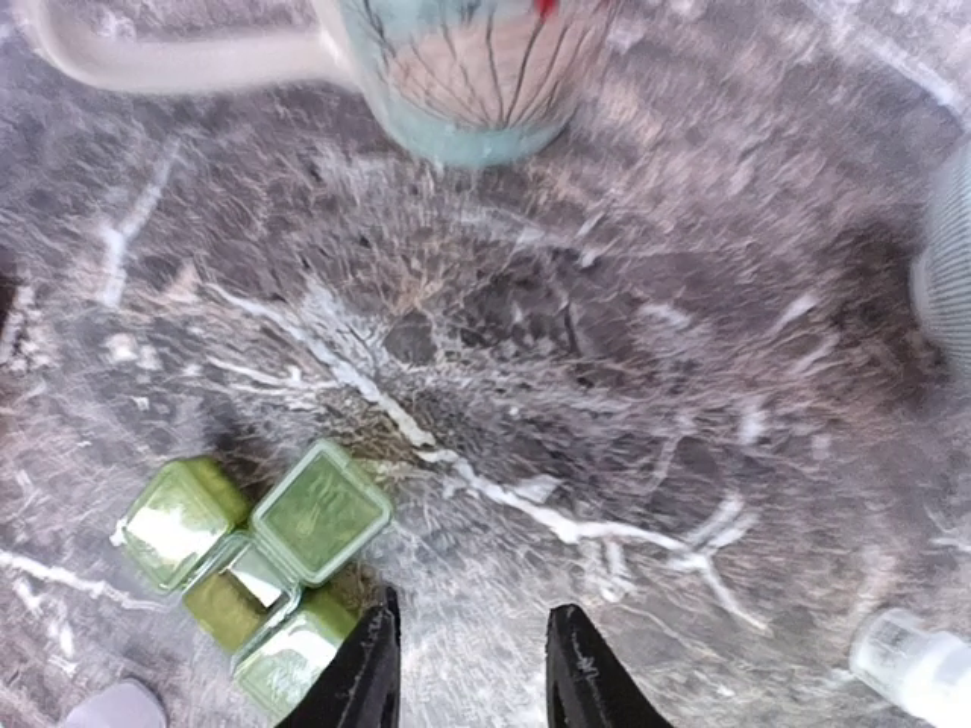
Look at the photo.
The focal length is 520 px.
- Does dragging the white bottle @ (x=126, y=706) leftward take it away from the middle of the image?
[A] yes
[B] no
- [A]
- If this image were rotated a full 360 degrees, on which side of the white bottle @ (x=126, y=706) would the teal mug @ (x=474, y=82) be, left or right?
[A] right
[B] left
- [A]
